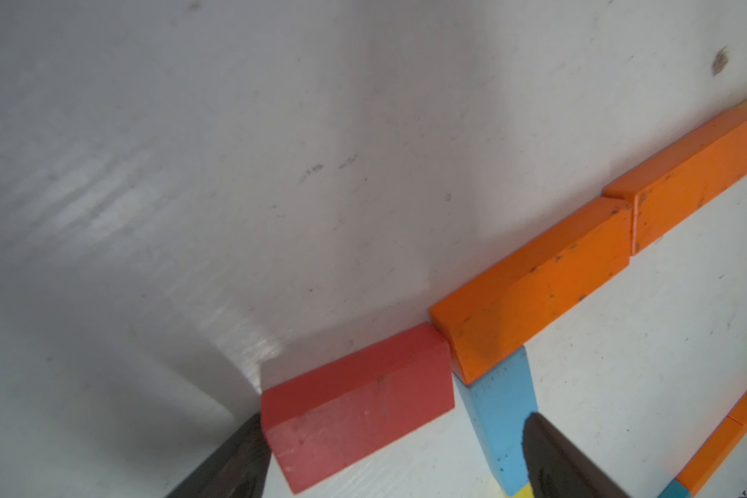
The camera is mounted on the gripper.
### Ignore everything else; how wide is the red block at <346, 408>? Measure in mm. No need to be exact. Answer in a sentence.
That'd be about 32 mm.

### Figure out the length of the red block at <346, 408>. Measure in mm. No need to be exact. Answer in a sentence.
I'd say 61 mm.

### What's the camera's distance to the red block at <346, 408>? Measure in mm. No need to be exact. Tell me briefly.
Maybe 90 mm.

